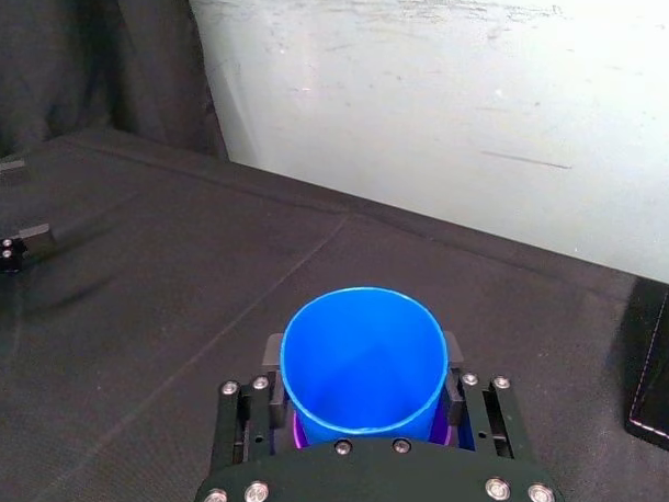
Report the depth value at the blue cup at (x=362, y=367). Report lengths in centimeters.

19.6

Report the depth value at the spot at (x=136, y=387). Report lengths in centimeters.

29.7

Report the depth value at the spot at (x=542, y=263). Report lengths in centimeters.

36.0

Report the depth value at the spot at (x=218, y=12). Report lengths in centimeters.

84.0

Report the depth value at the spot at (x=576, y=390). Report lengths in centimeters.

26.5

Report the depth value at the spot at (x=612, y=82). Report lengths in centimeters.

49.9

